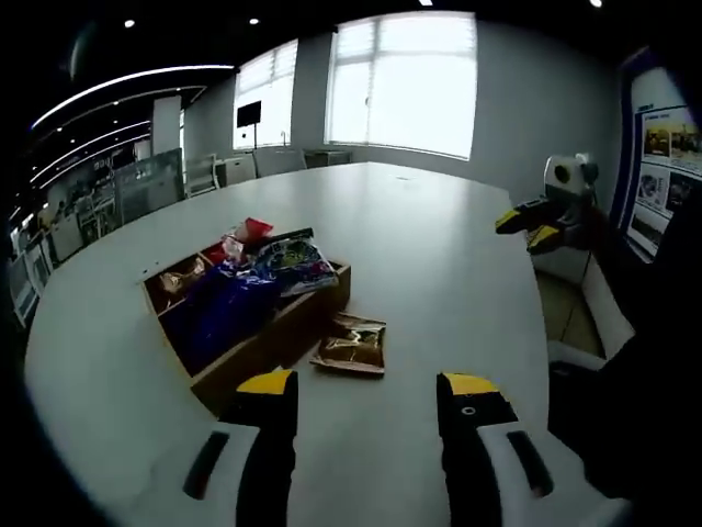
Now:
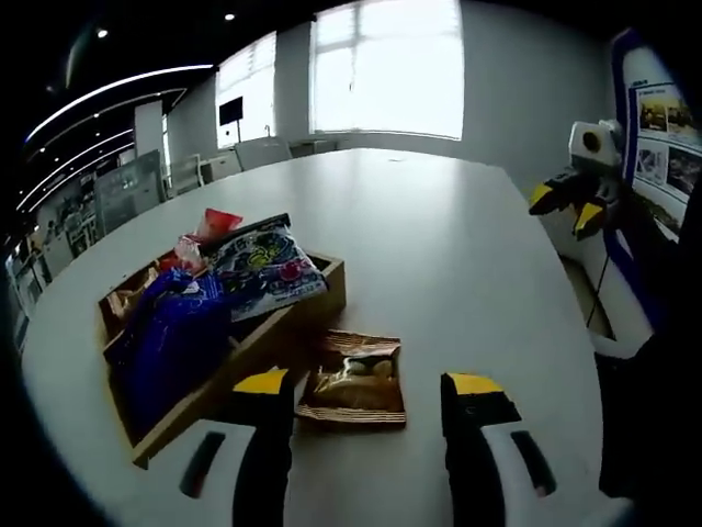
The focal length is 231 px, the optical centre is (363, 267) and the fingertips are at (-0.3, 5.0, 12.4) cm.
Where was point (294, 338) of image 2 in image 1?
[312, 316]
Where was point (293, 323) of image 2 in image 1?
[314, 303]
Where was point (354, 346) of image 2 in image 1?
[354, 324]
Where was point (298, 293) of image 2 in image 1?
[320, 283]
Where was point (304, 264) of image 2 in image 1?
[325, 265]
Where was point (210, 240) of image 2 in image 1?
[249, 242]
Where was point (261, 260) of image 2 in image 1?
[292, 260]
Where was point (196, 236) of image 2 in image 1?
[236, 237]
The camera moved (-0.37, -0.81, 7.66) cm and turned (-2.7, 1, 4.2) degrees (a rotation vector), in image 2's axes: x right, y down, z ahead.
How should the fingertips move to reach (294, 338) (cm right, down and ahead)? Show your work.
Match in image 1: (312, 316)
Lens distortion: too large to triangulate
Depth by eye ≈ 14.2 cm
Right of the camera ≈ -4.6 cm
Down from the camera ≈ 4.7 cm
From the fingertips = (right, down, depth) − fingertips = (-4.6, 4.7, 14.2) − (-0.3, 5.0, 12.4) = (-4.3, -0.3, 1.8) cm
If I closed now, would that point be between the fingertips? no
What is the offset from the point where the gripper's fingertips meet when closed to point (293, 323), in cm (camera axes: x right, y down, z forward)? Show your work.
Match in image 1: (314, 303)
Lens distortion: too large to triangulate
Depth by eye ≈ 13.9 cm
Right of the camera ≈ -4.5 cm
Down from the camera ≈ 3.5 cm
From the fingertips = (right, down, depth) − fingertips = (-4.5, 3.5, 13.9) − (-0.3, 5.0, 12.4) = (-4.2, -1.5, 1.5) cm
If I closed now, would that point be between the fingertips? maybe
